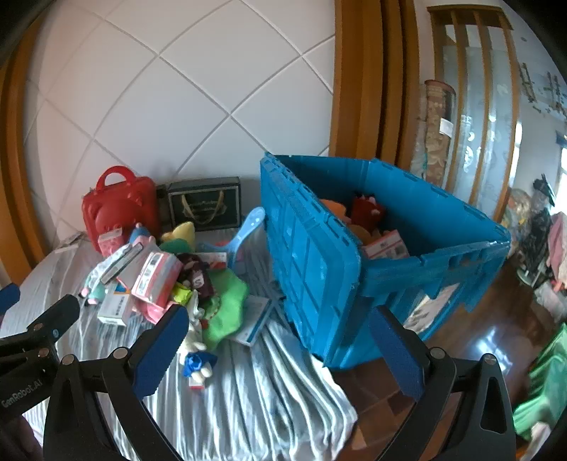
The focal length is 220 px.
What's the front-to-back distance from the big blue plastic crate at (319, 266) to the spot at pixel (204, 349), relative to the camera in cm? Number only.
14.4
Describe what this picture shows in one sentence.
A robot's gripper reaches into a room where a tilted blue bin sits beside a pile of toys, boxes and other objects on a silvery, wrinkled surface, with a red bag behind them.
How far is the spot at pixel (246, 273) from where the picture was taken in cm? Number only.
58.3
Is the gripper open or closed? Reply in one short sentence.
The gripper is open.
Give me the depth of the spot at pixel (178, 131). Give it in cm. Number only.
70.6
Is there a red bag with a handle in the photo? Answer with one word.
Yes
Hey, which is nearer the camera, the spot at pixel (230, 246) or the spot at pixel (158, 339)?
spot at pixel (158, 339)
